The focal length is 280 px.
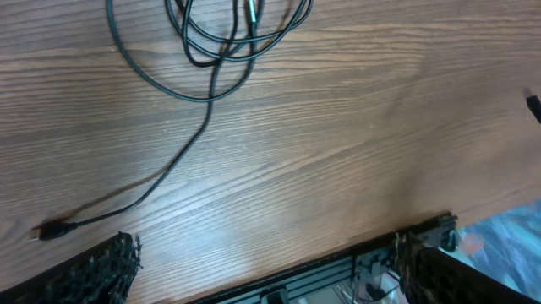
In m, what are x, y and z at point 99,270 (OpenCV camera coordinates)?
(-0.049, 0.033, 0.077)

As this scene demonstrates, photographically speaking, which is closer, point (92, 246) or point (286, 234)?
point (92, 246)

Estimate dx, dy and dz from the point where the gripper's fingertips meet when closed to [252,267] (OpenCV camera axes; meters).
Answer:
(-0.030, 0.150, 0.345)

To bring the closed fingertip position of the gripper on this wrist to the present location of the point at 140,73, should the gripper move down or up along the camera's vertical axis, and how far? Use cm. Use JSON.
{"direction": "up", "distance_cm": 11.6}

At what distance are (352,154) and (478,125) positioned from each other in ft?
0.887

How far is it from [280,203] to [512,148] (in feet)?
1.696

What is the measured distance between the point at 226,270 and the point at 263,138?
0.721 ft

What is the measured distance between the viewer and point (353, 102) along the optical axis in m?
0.387

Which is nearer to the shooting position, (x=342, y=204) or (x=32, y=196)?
(x=32, y=196)

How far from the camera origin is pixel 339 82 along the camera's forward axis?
14.44 inches

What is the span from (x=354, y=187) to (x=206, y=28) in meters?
0.322

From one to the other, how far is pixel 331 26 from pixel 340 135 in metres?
0.148

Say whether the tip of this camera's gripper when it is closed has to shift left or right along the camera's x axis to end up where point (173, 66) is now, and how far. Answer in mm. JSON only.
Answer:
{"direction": "left", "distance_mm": 103}

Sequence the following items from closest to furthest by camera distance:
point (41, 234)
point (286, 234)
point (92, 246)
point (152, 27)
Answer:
point (152, 27) → point (41, 234) → point (92, 246) → point (286, 234)

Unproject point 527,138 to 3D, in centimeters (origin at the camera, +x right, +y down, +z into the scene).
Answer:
(53.5, -3.1, 56.7)

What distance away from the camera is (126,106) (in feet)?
0.952

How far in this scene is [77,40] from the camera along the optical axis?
255mm

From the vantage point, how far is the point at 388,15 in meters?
0.355

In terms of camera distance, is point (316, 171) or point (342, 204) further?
point (342, 204)

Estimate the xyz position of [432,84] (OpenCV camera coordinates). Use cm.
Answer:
(25.0, -10.7, 42.3)

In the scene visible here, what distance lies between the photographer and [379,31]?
35.9 centimetres

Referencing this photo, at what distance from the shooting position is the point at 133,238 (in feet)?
1.150

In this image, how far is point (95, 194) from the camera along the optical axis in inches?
12.34

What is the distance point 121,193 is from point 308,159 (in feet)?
0.808

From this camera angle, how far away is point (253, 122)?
0.347 metres

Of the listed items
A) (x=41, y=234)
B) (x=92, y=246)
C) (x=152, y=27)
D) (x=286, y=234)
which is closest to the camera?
(x=152, y=27)

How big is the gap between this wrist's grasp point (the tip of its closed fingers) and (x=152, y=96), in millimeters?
256
